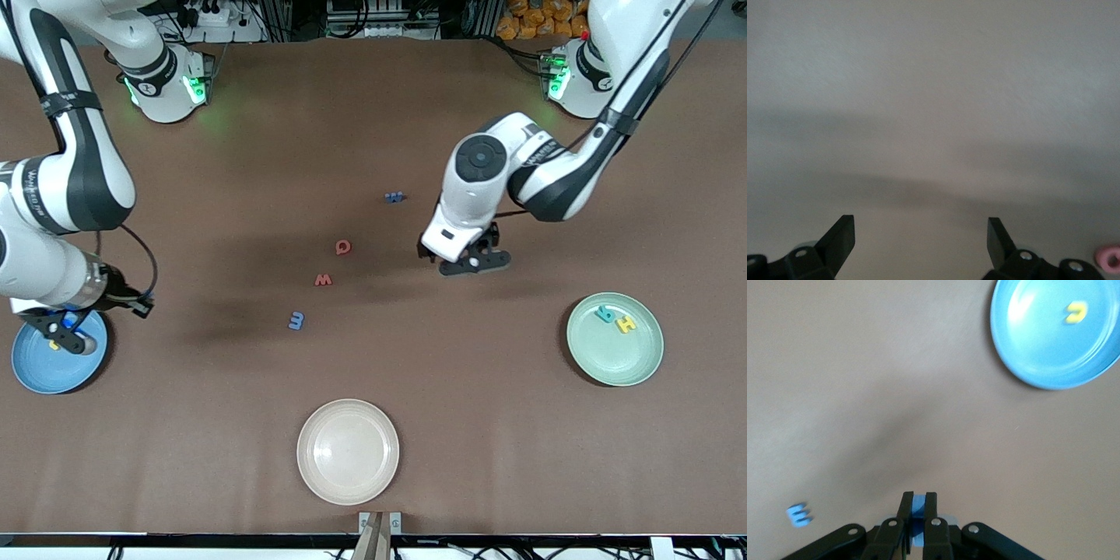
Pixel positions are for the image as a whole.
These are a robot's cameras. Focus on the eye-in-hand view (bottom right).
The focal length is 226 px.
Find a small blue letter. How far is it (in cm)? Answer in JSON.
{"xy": [916, 510], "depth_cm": 13.7}
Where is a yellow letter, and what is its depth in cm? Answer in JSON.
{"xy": [1077, 312], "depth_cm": 30.5}
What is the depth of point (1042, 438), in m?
0.355
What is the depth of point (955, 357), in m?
0.319
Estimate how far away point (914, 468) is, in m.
0.358
